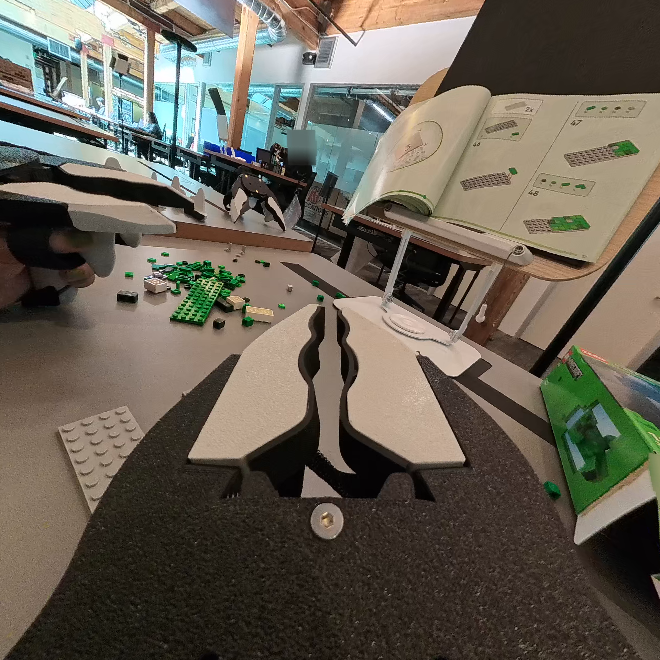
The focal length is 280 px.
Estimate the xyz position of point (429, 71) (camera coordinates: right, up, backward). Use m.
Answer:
(1.287, 3.346, -3.582)

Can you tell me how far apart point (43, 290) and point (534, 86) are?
0.572m

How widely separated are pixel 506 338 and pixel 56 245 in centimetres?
368.5

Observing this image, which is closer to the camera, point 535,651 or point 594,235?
point 535,651

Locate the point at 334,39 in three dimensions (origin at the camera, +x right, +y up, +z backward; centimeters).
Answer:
(7.5, 471.9, -450.1)

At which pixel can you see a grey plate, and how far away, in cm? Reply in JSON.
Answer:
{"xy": [100, 450], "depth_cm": 14.9}

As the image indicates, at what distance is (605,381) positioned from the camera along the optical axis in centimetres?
28.2

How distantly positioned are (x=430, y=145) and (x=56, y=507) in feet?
1.516

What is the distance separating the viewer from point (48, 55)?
4.544 metres

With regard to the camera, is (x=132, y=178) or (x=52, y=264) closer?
(x=52, y=264)

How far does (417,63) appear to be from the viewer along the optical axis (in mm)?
3683

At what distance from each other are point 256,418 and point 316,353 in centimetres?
3.5

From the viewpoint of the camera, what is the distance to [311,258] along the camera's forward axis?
0.712 m

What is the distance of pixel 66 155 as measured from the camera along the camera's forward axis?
0.829m

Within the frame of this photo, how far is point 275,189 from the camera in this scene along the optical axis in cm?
327.3

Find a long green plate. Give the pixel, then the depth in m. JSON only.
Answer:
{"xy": [198, 298], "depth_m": 0.325}

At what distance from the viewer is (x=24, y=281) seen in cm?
21.6

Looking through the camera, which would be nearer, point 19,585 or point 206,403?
point 206,403

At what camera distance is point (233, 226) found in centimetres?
62.5
